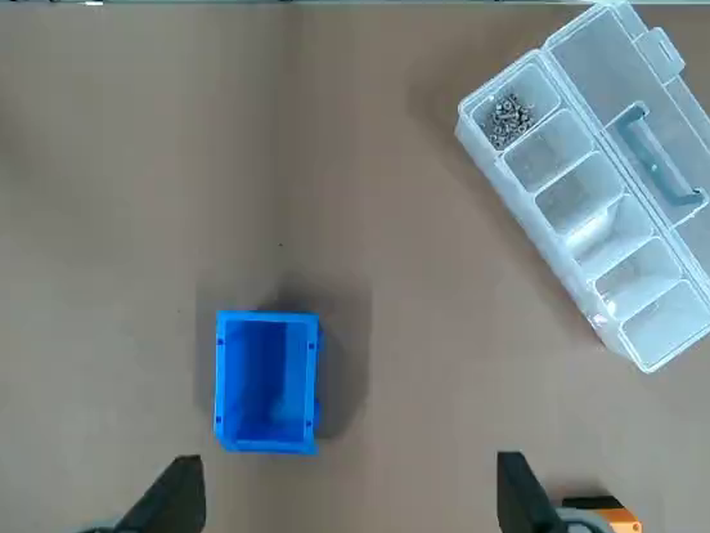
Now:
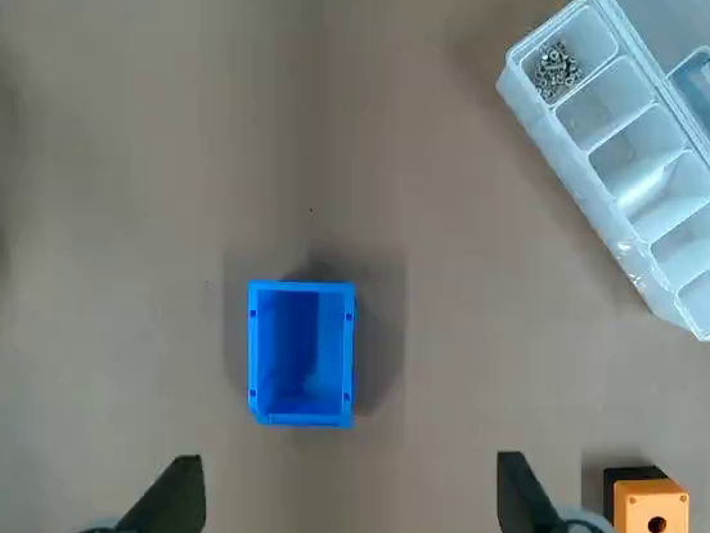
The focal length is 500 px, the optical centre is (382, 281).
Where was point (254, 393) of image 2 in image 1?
[219, 419]
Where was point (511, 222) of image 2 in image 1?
[469, 258]
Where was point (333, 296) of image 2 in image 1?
[298, 326]
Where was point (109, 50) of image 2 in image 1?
[95, 94]
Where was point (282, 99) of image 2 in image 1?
[255, 141]
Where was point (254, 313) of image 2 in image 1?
[221, 342]
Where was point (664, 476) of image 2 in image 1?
[620, 506]
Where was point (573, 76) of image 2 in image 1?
[525, 125]
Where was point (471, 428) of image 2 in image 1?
[432, 456]
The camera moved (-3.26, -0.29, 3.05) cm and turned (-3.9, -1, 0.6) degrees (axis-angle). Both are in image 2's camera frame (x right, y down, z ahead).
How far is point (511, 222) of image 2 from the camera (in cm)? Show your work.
In image 1: (469, 258)
Lens distortion: small
Without the rotation = (469, 258) rotated by (3.9, 1, -0.6) degrees = (478, 223)
Parallax in x = 478 − 511 = -33 px
Pixels from centre = 478 − 382 = 96 px
Depth = (focal length × move right − pixels from centre × move ahead) / parallax = (500 × (-3.26) − 96 × 3.05) / (-33) = (-1630 − 292.8) / (-33) = -1922.8 / (-33) = 58.3 cm
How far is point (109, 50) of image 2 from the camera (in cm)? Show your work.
In image 1: (95, 94)
Lens distortion: small
Without the rotation = (95, 94) rotated by (3.9, 1, -0.6) degrees = (96, 59)
Parallax in x = 96 − 109 = -13 px
Pixels from centre = 96 − 382 = -286 px
Depth = (focal length × move right − pixels from centre × move ahead) / parallax = (500 × (-3.26) − (-286) × 3.05) / (-13) = (-1630 − (-872.3)) / (-13) = -757.7 / (-13) = 58.3 cm
